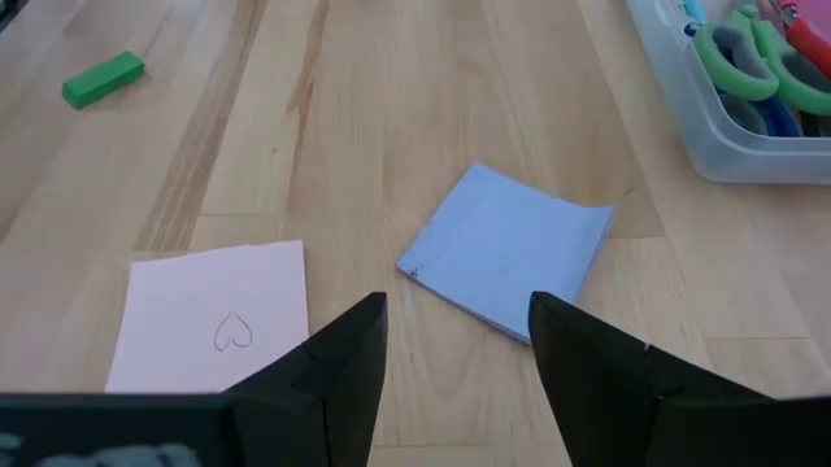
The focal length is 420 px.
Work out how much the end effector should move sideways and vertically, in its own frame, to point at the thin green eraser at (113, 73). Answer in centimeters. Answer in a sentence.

To line the gripper up with the thin green eraser at (113, 73) in its own frame, it should move 20.3 centimeters to the left and 6.0 centimeters up.

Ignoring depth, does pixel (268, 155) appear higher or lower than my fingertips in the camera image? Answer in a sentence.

Pixel (268, 155) is higher in the camera image.

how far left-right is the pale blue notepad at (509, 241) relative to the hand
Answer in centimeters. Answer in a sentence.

To line the gripper up with the pale blue notepad at (509, 241), it needs to move 3.3 centimeters to the right.

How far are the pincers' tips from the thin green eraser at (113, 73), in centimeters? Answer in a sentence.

From the end effector fingertips to the thin green eraser at (113, 73) it is 28.3 centimeters.

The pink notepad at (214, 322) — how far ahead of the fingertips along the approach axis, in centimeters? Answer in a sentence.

Along the gripper's pointing direction, the pink notepad at (214, 322) lies ahead of the fingertips by 5.2 centimeters.

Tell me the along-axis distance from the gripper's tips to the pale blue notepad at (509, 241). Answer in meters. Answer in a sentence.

The pale blue notepad at (509, 241) lies ahead of the gripper tips, along the gripper axis, by 0.089 meters.

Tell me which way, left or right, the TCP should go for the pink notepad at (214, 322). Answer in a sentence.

The pink notepad at (214, 322) lies to the gripper's left.

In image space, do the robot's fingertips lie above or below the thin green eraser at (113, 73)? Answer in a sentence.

In the image, the robot's fingertips are below the thin green eraser at (113, 73).

